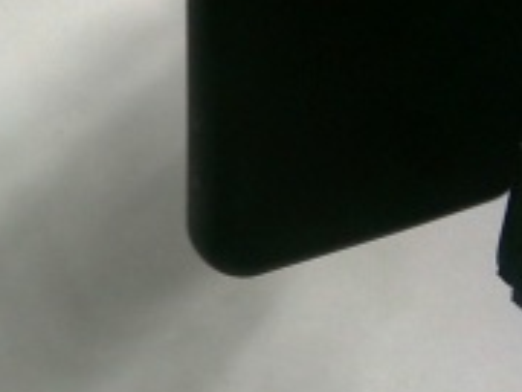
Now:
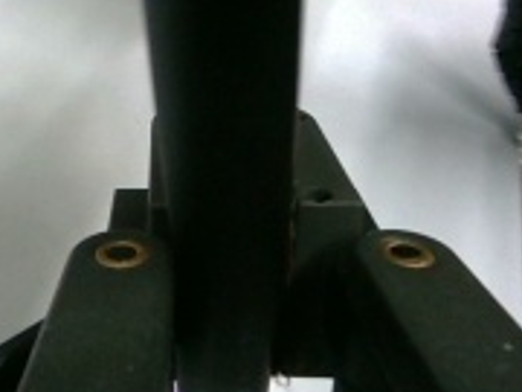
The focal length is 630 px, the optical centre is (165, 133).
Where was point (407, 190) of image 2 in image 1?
out of view
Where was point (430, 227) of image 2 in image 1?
out of view
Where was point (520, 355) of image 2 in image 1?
on the gripper
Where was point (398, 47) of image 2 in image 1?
out of view
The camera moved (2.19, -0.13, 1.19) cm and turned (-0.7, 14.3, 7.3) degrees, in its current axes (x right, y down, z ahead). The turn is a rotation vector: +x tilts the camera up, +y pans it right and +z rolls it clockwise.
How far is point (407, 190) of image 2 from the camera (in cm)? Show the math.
In image 1: out of view, so can't triangulate
Estimated depth ~ 26.7 cm
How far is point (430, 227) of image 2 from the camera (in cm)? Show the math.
In image 1: out of view, so can't triangulate
Estimated depth ~ 25.6 cm
